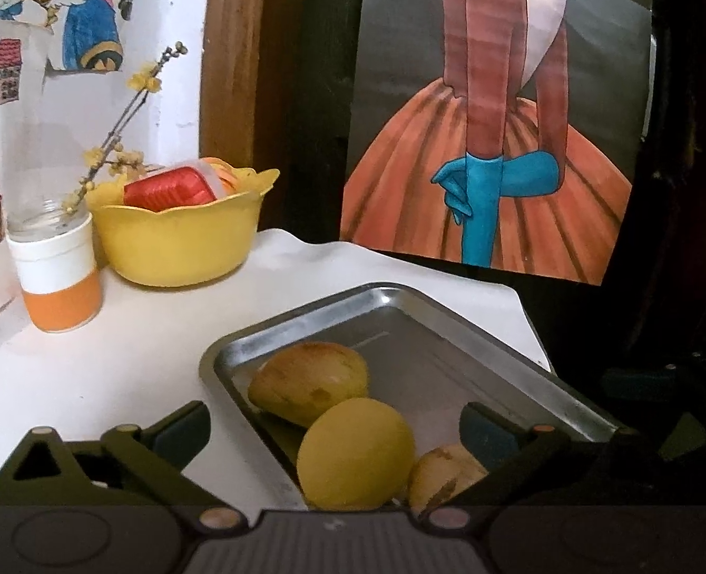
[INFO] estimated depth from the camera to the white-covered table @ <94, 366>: 24.7 centimetres.
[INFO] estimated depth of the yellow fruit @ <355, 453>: 16.4 centimetres.
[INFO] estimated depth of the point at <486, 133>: 63.9 centimetres.
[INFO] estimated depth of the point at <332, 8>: 55.4 centimetres.
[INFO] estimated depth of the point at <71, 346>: 26.1 centimetres.
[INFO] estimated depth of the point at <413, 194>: 70.2 centimetres.
